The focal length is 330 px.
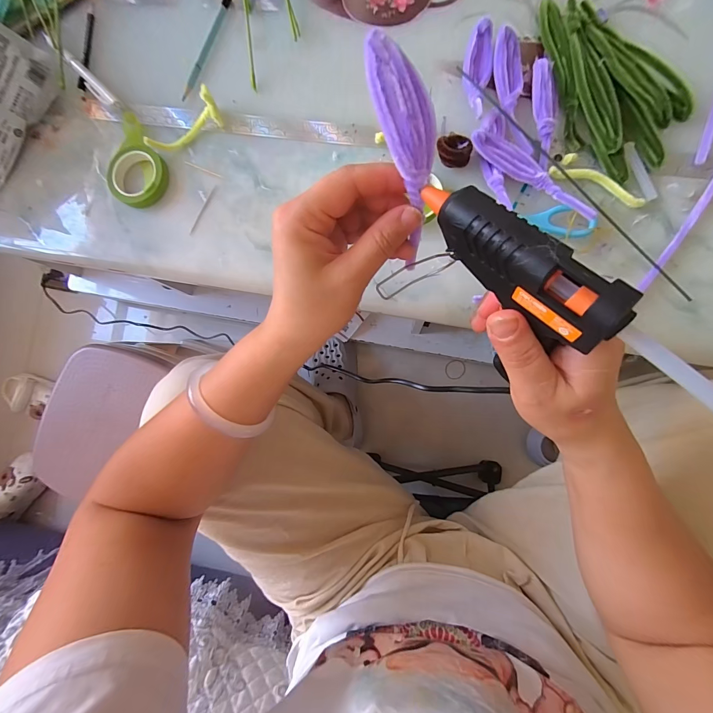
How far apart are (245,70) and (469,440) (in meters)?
0.71

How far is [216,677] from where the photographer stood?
44.1cm

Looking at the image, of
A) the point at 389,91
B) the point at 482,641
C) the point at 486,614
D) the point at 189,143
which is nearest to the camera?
the point at 389,91

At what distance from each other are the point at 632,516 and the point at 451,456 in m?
0.53

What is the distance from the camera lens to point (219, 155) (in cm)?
35.8

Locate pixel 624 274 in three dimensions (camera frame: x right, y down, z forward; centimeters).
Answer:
(24.0, -7.4, 29.8)

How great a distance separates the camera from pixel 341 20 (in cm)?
35.5

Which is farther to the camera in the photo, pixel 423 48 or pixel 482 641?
pixel 423 48

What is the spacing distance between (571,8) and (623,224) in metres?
0.21

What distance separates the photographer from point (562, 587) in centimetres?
36.8

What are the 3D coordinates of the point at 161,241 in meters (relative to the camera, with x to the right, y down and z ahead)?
(-0.210, -0.124, 0.358)

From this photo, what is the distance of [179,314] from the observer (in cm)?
79.4

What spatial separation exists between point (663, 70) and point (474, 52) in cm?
16.6

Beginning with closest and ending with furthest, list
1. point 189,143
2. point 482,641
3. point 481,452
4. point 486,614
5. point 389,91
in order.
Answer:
1. point 389,91
2. point 482,641
3. point 486,614
4. point 189,143
5. point 481,452

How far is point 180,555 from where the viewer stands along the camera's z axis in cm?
25.2

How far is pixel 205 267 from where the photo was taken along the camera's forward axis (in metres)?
0.35

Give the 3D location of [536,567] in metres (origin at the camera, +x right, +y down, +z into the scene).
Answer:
(0.211, 0.246, 0.389)

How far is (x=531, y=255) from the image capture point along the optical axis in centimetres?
14.3

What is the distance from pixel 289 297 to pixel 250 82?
319mm

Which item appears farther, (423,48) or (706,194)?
(423,48)

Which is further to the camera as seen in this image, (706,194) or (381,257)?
(706,194)

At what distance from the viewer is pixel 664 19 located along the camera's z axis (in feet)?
1.02

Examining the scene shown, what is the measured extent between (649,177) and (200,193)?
17.01 inches
